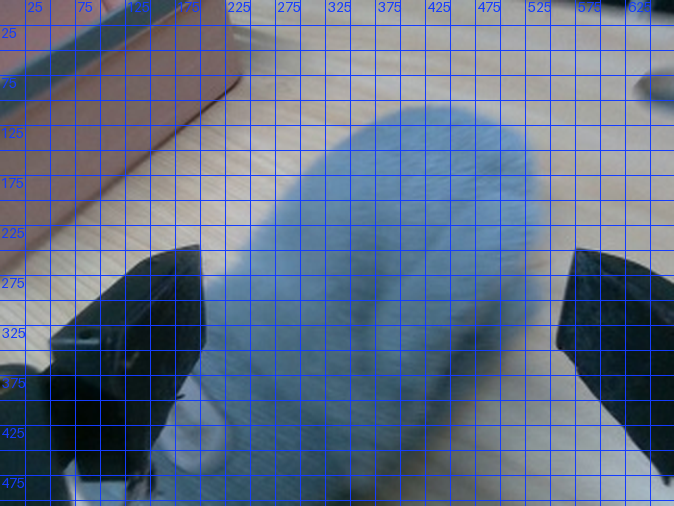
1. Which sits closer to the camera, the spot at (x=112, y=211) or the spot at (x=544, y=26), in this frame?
the spot at (x=112, y=211)
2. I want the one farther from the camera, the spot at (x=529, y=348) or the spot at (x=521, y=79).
the spot at (x=521, y=79)
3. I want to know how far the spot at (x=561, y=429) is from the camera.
176 mm
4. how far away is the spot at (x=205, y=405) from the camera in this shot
163 mm
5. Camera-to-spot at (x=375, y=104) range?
315 mm
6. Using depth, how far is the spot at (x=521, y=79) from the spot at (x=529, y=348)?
204 mm
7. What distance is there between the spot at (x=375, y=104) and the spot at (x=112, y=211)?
185 mm
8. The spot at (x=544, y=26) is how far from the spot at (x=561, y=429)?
310 mm
